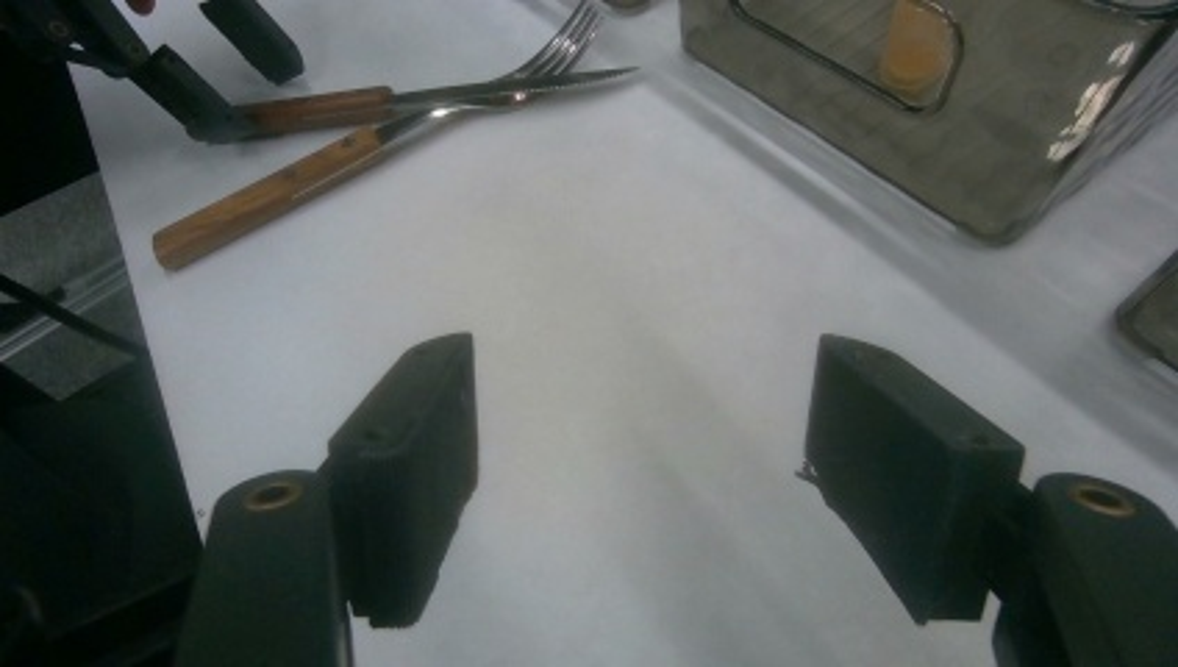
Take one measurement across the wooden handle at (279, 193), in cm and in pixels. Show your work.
Actual span ≈ 9.6 cm
Edge pixels: (156, 256), (379, 143)
Apparent span = √((379 - 156)² + (256 - 143)²) = 250 px
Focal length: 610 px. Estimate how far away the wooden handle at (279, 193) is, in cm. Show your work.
Distance = focal length · actual span / apparent span = 610 · 9.6 / 250 = 23.4 cm
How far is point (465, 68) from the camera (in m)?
0.273
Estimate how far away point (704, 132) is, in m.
0.228
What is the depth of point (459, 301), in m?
0.209
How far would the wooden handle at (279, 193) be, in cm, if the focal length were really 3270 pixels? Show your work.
Distance = focal length · actual span / apparent span = 3270 · 9.6 / 250 = 125.6 cm
